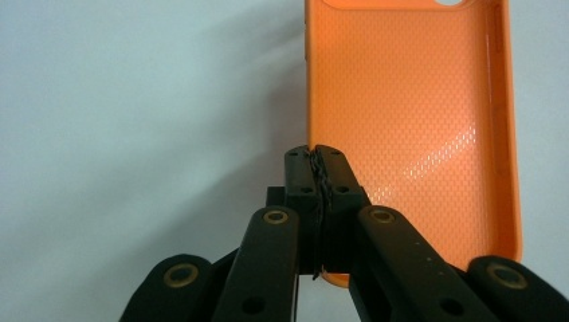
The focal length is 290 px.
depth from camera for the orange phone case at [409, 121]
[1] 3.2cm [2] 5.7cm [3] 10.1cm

[3] 10.1cm

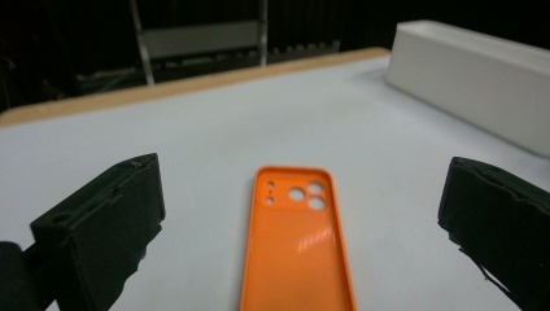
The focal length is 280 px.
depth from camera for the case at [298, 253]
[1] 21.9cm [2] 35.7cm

[1] 21.9cm

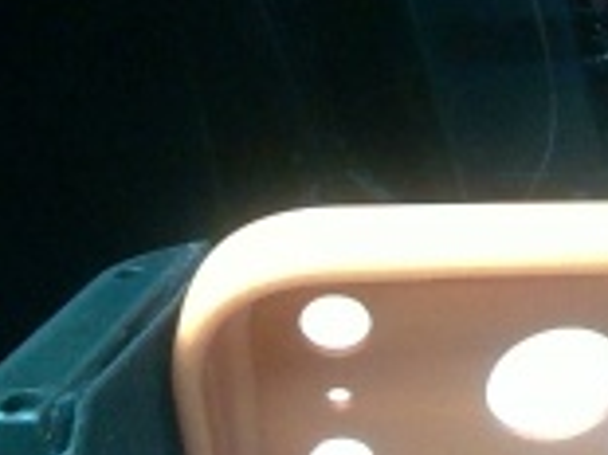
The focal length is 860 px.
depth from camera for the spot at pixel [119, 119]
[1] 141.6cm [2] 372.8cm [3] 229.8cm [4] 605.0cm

[1] 141.6cm

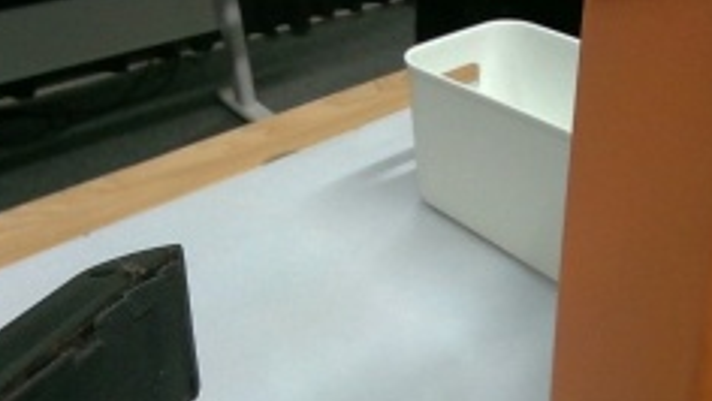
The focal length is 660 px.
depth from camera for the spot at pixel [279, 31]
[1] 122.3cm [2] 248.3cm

[2] 248.3cm

